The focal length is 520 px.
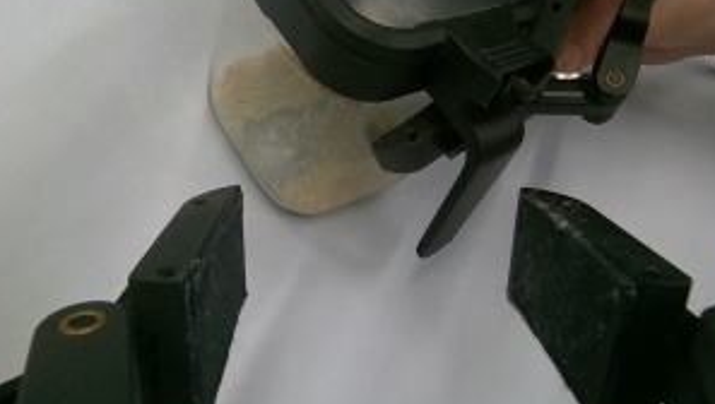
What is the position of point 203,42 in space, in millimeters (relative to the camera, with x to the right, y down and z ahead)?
(-65, -68, 219)

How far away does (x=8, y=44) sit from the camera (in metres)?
0.19

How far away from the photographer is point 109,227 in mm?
165

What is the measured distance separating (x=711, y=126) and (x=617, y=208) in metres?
0.11

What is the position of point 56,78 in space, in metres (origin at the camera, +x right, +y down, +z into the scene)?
(-0.111, -0.046, 0.187)

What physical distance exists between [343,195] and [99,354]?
0.14m

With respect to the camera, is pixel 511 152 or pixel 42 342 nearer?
pixel 42 342

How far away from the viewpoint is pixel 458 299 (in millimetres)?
197

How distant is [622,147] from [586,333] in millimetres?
224

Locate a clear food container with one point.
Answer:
(311,135)

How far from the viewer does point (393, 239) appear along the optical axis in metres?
0.20

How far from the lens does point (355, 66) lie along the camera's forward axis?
12.7 centimetres

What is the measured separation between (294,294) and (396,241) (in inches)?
1.83

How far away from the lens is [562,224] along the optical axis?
0.09m

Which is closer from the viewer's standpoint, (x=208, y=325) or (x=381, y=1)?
(x=208, y=325)

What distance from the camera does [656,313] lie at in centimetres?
7.3

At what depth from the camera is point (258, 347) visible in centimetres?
16.2
